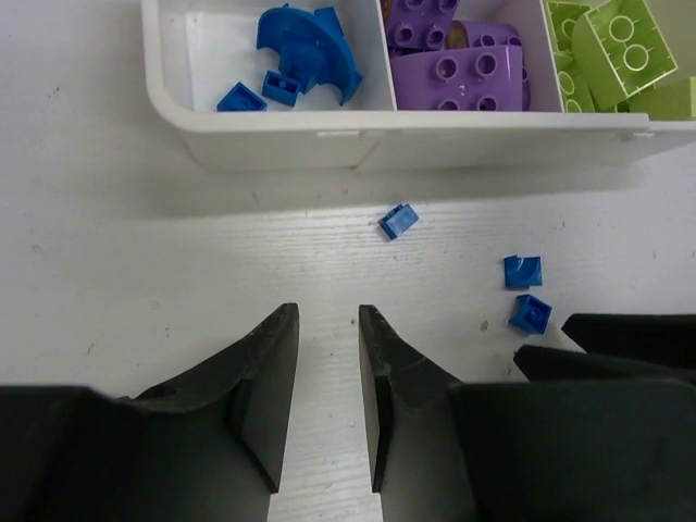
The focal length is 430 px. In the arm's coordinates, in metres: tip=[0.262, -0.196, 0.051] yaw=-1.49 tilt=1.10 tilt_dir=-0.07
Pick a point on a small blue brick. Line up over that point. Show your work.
Small blue brick: pixel (399, 220)
Going straight down, the gripper lands at: (309, 321)
Error right in the image ~ 0.042 m
Error up in the image ~ 0.049 m
Image right, in the arm's axes = (cos(yaw), sin(yaw)) = (cos(-1.49), sin(-1.49)) = (0.081, -0.997)
Image up, in the arm's axes = (-sin(yaw), cos(yaw)) = (0.997, 0.081)
Move = error right * image right + error up * image up = 0.042 * (0.081, -0.997) + 0.049 * (0.997, 0.081) = (0.052, -0.038) m
New position = tip + move = (0.262, -0.196) + (0.052, -0.038) = (0.314, -0.234) m
Length of the move = sqrt(0.052**2 + (-0.038)**2) = 0.064 m
Lined up before the move (within 0.02 m)? 0.064 >= 0.02, so no
